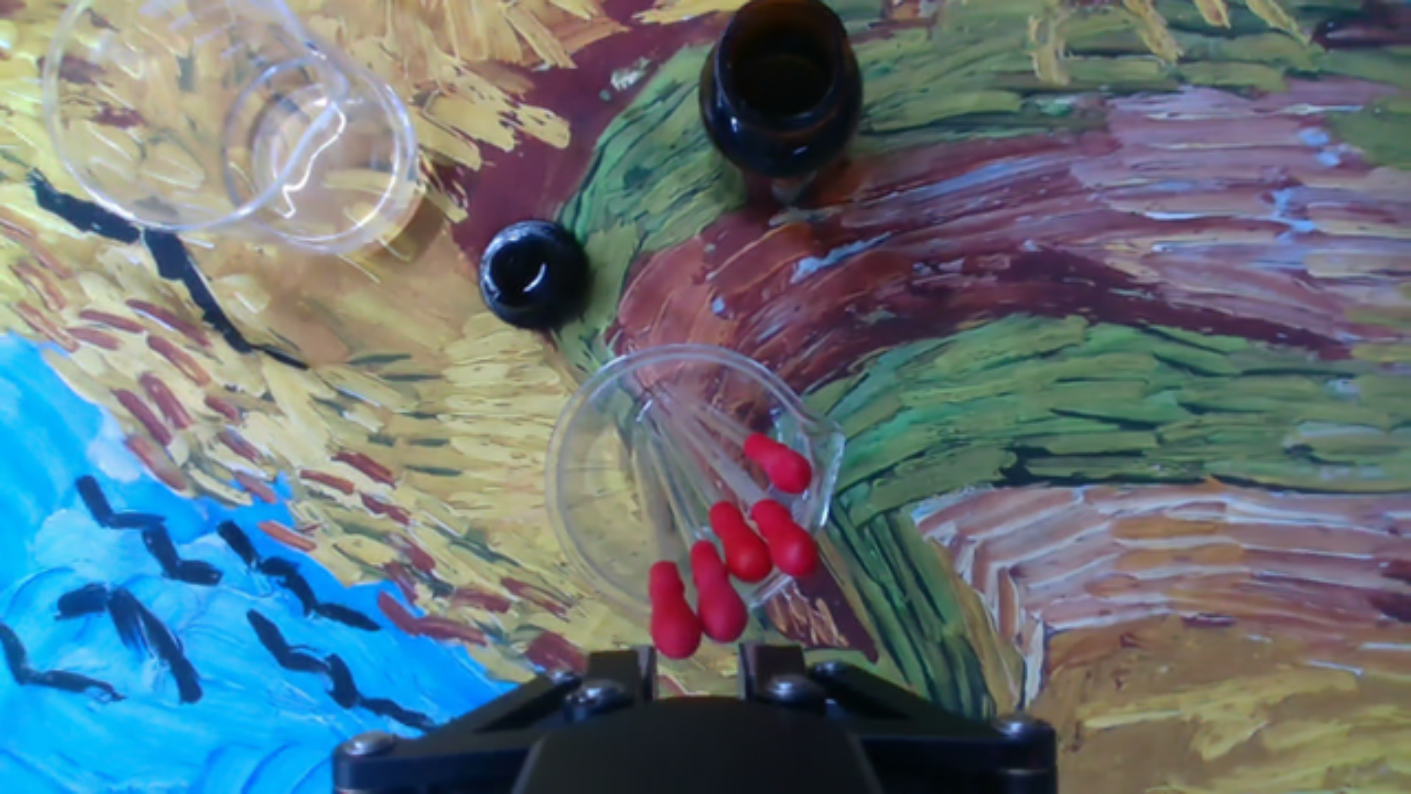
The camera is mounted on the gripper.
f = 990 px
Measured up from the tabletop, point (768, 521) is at 10.8 centimetres.
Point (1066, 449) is 0.0 centimetres above the tabletop.
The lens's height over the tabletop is 40.8 centimetres.
